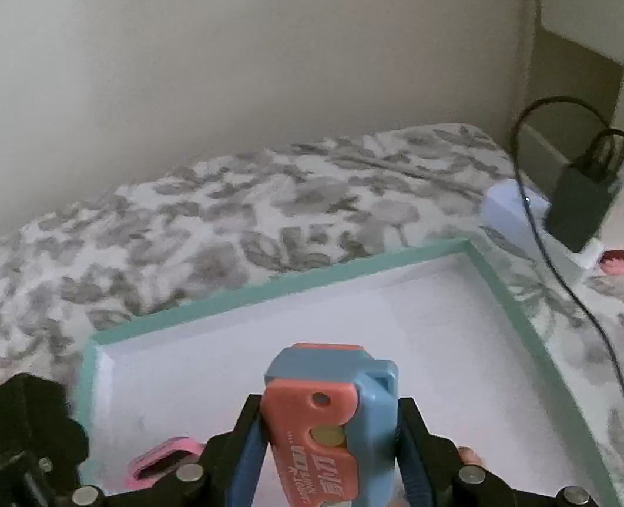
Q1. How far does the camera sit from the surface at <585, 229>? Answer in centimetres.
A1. 21.7 cm

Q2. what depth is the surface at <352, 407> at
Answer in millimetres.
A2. 90 mm

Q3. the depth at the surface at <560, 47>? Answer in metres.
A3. 0.333 m

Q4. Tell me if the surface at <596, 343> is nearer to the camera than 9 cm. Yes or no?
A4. No

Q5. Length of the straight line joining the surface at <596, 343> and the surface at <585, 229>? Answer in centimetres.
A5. 8.7 cm

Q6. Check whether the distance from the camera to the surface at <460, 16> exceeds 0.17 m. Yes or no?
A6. Yes

